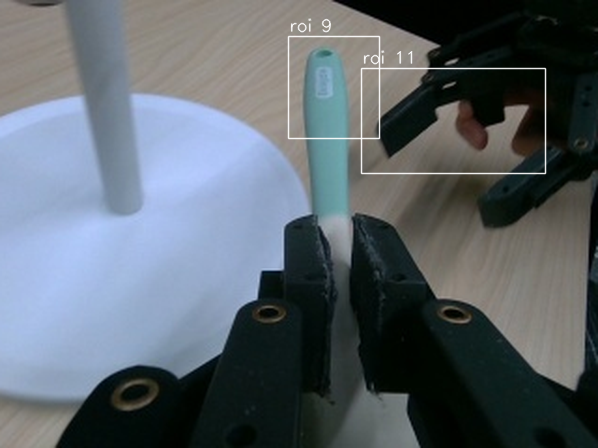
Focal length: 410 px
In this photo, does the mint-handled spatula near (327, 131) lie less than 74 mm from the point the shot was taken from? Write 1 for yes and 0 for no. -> 0
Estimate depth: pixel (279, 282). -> around 89 mm
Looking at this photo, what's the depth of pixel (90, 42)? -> around 149 mm
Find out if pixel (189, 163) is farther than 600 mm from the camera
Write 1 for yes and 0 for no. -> 0
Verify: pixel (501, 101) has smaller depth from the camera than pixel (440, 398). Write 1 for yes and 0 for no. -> 0
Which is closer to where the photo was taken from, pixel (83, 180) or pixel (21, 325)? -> pixel (21, 325)
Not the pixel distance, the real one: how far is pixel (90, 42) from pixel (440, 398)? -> around 162 mm
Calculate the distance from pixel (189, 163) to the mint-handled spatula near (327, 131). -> around 146 mm
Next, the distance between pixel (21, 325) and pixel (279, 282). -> around 145 mm
